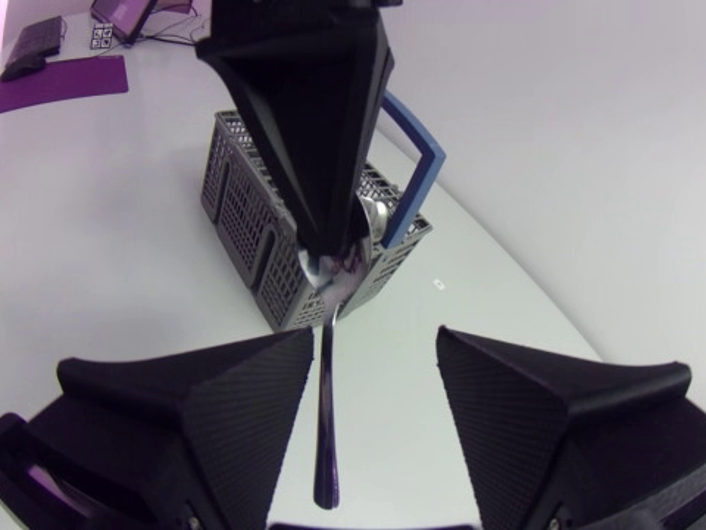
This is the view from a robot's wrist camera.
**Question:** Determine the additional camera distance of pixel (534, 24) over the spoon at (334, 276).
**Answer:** 13.4 in

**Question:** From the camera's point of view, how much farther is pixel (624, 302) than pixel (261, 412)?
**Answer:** 16.5 in

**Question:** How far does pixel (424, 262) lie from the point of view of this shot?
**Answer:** 19.4 in

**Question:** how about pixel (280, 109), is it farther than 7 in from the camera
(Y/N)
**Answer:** N

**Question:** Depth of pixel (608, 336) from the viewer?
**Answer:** 21.0 in

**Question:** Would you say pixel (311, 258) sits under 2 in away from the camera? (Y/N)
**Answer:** N

